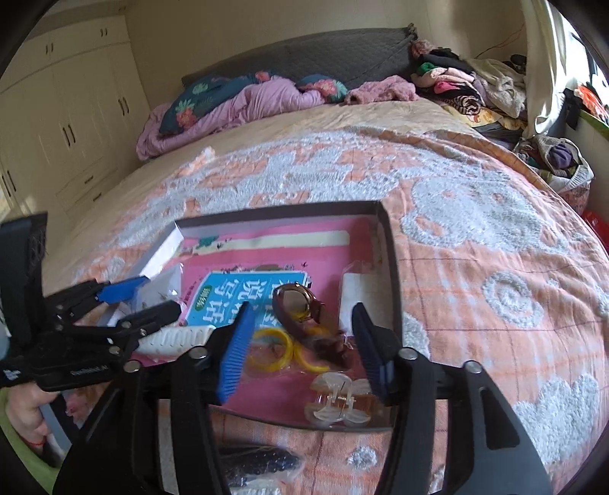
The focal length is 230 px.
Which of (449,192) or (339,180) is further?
(339,180)

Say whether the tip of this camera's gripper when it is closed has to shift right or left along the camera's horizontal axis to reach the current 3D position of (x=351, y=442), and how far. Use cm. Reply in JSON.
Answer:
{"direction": "right", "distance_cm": 3.2}

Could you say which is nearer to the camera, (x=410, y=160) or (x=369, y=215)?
(x=369, y=215)

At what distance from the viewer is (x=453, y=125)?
58.1 cm

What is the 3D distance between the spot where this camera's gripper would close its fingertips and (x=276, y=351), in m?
0.069

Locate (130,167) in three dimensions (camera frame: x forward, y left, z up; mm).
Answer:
(1917, 1872, 895)

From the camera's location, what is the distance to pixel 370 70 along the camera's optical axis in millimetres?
1337

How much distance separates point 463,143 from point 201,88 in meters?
1.512

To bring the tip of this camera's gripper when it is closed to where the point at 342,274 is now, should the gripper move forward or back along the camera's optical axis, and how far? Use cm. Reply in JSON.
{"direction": "forward", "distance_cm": 9.8}

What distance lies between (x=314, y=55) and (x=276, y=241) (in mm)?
1879

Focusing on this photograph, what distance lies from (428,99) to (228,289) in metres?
1.656

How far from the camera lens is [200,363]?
6.9cm

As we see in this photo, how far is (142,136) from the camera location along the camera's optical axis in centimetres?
127.1

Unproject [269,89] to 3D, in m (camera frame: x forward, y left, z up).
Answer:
(1.151, 0.197, 0.957)

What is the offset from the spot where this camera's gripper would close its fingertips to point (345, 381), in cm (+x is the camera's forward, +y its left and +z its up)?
(-0.8, -2.4, -4.1)

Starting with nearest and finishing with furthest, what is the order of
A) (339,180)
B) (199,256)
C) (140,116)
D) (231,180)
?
(199,256), (339,180), (231,180), (140,116)

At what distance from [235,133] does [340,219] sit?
1.018 m

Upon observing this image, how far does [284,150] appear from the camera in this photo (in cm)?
58.1

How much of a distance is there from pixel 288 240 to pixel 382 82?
1.337 metres

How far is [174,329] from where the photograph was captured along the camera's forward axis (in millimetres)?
167

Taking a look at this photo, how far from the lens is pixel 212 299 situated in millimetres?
231

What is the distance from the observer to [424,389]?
53mm

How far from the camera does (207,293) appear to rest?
0.239 meters

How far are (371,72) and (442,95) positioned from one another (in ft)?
2.050

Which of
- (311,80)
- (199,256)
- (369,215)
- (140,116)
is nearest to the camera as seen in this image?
(369,215)

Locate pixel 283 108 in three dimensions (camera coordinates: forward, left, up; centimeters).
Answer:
(119.7, 11.4, 83.5)
